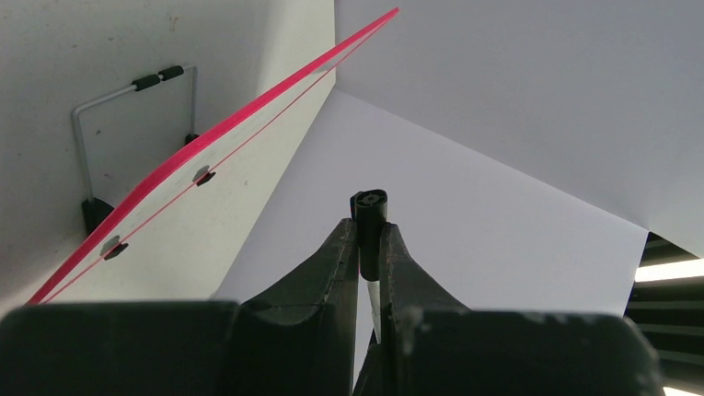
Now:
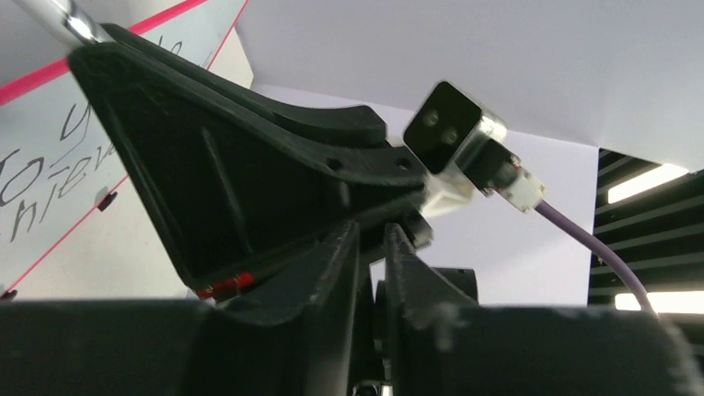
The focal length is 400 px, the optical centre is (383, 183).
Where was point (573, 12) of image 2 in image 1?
[667, 103]
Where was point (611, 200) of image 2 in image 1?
[638, 278]
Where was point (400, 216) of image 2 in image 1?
moved
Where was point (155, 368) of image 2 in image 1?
on the gripper
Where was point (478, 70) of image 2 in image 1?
[554, 131]
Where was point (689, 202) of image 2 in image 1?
out of view
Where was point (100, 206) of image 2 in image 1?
[198, 182]
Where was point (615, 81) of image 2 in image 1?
[687, 175]
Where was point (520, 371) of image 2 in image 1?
on the gripper
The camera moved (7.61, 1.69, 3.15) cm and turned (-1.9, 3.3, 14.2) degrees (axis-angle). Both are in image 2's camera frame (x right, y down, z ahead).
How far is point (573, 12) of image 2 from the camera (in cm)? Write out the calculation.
Match in image 1: (667, 103)
Lens distortion: small
Corrected for the turn = (667, 103) rotated by (1.9, -3.3, -14.2) degrees = (608, 30)
Parallax in x = 608 - 573 = 35 px
Pixels from centre = 608 - 383 = 225 px
Depth = (focal length * move right - pixels from centre * move ahead) / parallax = (400 * 7.61 - 225 * 3.15) / 35 = (3044 - 708.75) / 35 = 2335.25 / 35 = 66.7 cm
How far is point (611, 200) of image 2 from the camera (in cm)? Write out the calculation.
Match in image 1: (638, 278)
Lens distortion: small
Corrected for the turn = (638, 278) rotated by (1.9, -3.3, -14.2) degrees = (619, 201)
Parallax in x = 619 - 611 = 8 px, too small to triangulate
Estimated depth ≈ 288.3 cm
